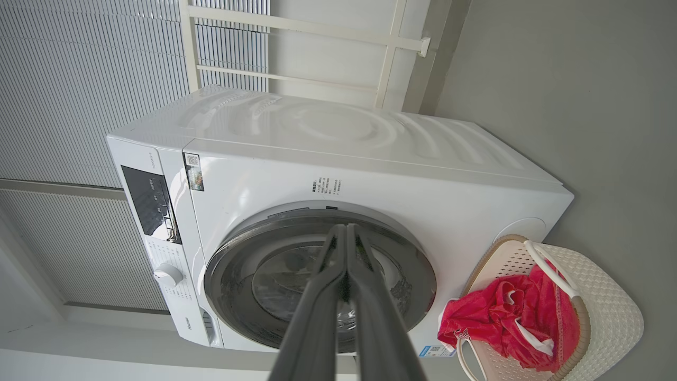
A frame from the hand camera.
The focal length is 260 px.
Q: Answer this for the image: point (545, 253) closer to the camera than the cream basket at pixel (609, 323)? Answer yes or no.
A: No
Q: Answer this for the image: point (379, 44) closer to the camera than the white washing machine at pixel (339, 159)? Answer yes or no.
A: No
Q: Answer this for the image: point (47, 47) closer to the camera than point (174, 157)? Answer yes or no.
A: No
Q: Answer this for the image: point (404, 213) closer to the camera than point (106, 87)? Answer yes or no.
A: Yes
Q: Tell me the distance from the viewpoint to point (286, 192). No need to be exact. Answer in a sentence.
A: It's 437 millimetres away.
Q: If you measured straight from the white washing machine at pixel (339, 159) to the cream basket at pixel (609, 323) with a ruler, what would you get? No need to be exact. Tell me briefly.
A: 424 millimetres
Q: need distance point (106, 87) to point (379, 44)
No need to be exact. Answer in a sentence.
A: I get 1227 millimetres.
